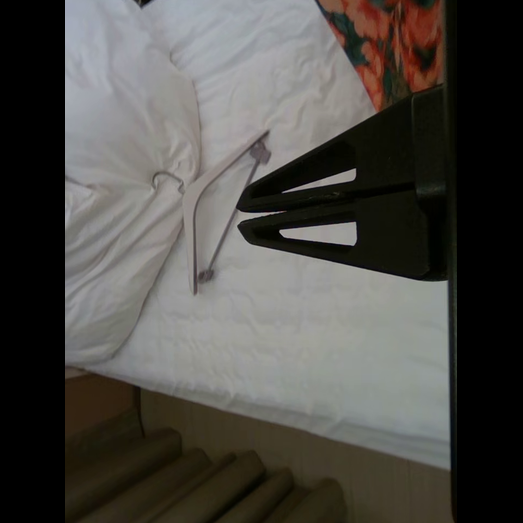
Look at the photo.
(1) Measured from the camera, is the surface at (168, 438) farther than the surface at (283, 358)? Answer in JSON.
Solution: {"value": true}
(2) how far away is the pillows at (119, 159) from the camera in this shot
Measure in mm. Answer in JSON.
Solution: {"value_mm": 836}
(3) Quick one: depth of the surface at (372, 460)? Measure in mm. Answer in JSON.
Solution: {"value_mm": 1277}
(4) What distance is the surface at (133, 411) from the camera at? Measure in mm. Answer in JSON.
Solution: {"value_mm": 1979}
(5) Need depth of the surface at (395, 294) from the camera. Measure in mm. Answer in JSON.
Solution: {"value_mm": 639}
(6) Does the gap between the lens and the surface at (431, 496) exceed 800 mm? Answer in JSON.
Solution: {"value": true}
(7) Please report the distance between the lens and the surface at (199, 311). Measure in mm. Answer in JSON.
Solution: {"value_mm": 933}
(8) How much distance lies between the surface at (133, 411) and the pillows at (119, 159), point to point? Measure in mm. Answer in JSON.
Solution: {"value_mm": 1607}
